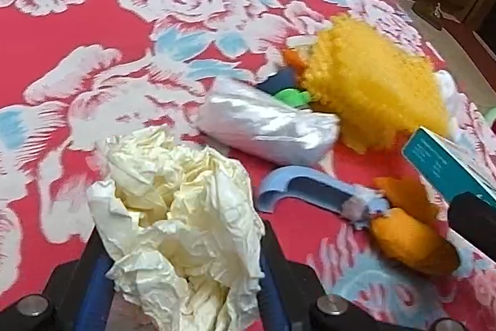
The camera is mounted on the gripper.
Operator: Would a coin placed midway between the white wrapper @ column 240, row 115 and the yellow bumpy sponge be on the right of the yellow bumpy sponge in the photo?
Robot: no
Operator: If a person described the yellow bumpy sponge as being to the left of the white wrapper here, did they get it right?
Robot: no
